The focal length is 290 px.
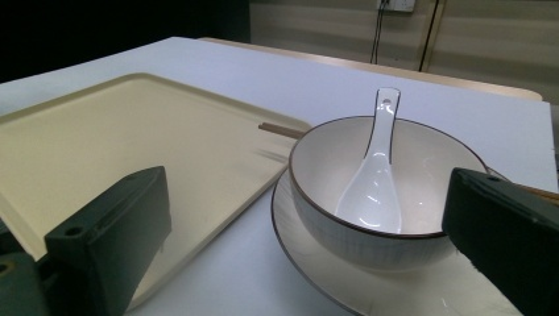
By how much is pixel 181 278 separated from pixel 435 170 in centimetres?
19.0

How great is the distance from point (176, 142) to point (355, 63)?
1.397 feet

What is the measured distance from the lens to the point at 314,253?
7.32 inches

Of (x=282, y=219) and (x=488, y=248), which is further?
(x=282, y=219)

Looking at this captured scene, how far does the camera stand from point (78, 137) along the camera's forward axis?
0.349 meters

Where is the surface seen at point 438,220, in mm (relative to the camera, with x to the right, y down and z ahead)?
(102, 40, 183)

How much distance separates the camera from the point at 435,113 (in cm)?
36.5

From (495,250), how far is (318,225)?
0.088 metres

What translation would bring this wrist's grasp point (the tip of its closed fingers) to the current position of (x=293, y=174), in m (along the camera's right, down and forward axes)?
(-0.001, 0.003, 0.054)

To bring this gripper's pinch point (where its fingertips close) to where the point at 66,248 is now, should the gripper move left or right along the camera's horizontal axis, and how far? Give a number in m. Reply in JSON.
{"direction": "left", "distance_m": 0.050}

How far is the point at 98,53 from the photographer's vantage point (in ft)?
2.626

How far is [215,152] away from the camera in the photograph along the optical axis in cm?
31.1

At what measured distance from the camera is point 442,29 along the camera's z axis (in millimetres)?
1310

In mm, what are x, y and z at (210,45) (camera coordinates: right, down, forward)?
(-162, -265, 674)

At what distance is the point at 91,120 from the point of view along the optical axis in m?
0.384

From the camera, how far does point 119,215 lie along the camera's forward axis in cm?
6.5

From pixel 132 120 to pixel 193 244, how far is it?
24.4 centimetres

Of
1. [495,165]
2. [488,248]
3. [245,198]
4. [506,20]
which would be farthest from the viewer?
[506,20]

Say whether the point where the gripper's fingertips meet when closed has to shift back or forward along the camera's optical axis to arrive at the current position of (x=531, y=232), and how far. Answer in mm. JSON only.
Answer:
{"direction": "back", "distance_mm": 50}

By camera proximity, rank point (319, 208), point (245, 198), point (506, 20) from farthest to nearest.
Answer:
point (506, 20) > point (245, 198) > point (319, 208)

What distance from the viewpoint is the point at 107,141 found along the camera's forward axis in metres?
0.339

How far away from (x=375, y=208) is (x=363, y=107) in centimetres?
23.0

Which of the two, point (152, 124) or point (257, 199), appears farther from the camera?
point (152, 124)

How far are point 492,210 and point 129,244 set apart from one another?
9.1 cm

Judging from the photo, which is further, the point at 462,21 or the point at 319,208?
the point at 462,21

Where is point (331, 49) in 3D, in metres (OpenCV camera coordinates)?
(0.310, -0.640, 1.687)

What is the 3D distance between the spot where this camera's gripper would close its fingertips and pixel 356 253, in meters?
0.063
